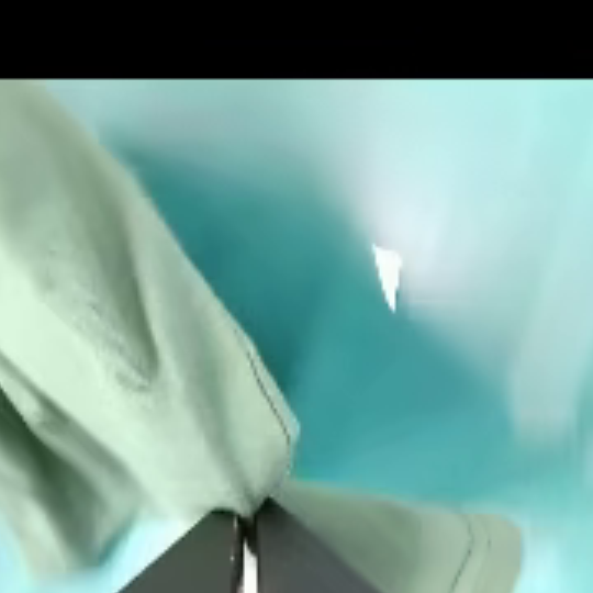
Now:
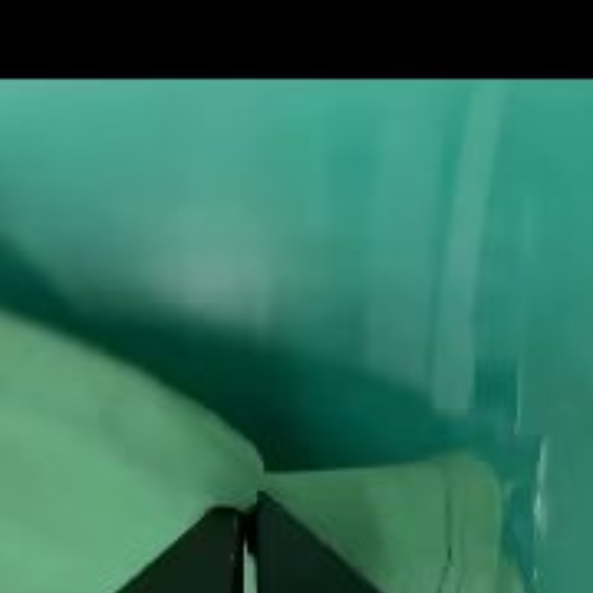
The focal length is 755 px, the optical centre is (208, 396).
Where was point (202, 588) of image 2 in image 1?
on the gripper
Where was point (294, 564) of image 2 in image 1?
on the gripper
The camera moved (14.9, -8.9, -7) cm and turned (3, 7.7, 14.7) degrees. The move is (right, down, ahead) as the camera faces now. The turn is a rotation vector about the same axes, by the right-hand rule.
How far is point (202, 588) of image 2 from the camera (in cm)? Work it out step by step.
Same point in image 1: it moves with the camera, so can't triangulate
Depth by eye ≈ 12.0 cm
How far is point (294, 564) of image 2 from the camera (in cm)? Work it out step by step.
Same point in image 1: it moves with the camera, so can't triangulate
Depth by eye ≈ 12.9 cm
